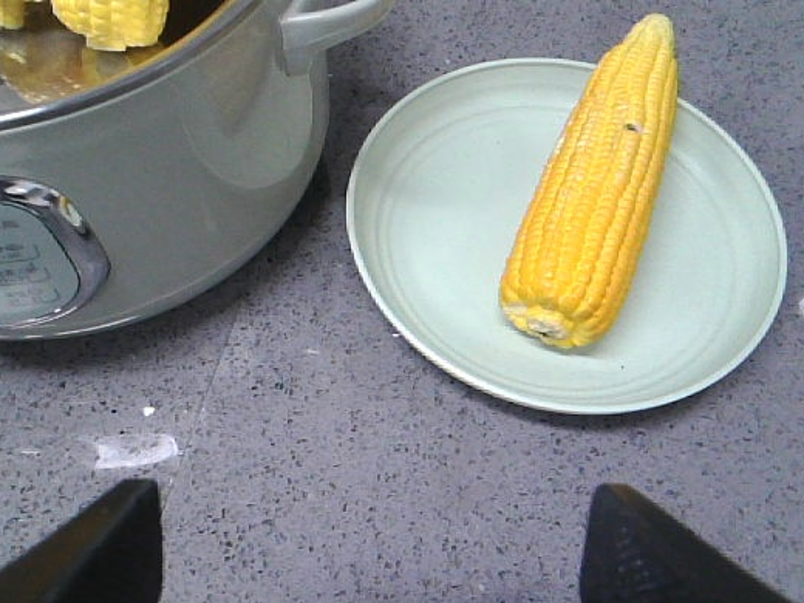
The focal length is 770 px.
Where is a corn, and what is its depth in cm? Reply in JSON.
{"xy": [568, 277], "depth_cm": 30.5}
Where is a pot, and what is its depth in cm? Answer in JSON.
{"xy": [76, 189], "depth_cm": 24.3}
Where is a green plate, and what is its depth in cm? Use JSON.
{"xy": [447, 170], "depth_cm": 37.8}
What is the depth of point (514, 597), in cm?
29.3
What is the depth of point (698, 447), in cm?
32.4
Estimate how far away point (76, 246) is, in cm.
25.6
